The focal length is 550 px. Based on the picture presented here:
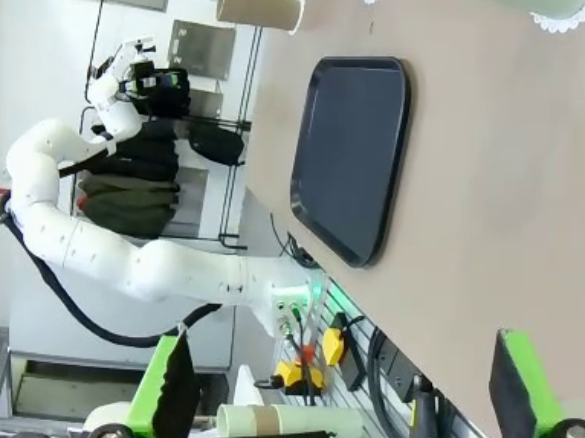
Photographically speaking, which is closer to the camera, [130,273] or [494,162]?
[494,162]

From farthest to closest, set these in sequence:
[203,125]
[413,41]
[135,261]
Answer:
[203,125], [135,261], [413,41]

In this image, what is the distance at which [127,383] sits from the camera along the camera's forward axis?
5.10 meters

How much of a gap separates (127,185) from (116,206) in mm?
188

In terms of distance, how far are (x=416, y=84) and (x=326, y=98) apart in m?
0.27

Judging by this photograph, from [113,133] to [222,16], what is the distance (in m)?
0.54

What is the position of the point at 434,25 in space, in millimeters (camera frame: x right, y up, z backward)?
(156, 215, -575)

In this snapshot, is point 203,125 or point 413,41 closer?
point 413,41

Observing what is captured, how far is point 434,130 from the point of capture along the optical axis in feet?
1.85

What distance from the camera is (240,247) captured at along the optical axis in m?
4.79

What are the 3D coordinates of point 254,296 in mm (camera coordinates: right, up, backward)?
(-82, -166, -1177)

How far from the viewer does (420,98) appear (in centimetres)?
59.4

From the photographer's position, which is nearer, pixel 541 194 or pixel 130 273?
pixel 541 194

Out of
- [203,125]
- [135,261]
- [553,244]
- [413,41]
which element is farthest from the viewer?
[203,125]

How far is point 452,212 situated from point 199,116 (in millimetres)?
4088

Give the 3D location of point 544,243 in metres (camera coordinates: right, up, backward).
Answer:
(0.194, -0.021, -0.399)

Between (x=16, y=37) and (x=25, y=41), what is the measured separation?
10.0cm

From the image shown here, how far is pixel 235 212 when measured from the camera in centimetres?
482.5

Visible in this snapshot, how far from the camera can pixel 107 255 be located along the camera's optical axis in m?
1.10

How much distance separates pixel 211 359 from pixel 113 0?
320.8cm

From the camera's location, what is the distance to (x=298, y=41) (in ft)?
3.39

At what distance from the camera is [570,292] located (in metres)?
0.37

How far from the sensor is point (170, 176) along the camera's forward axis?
431.9cm
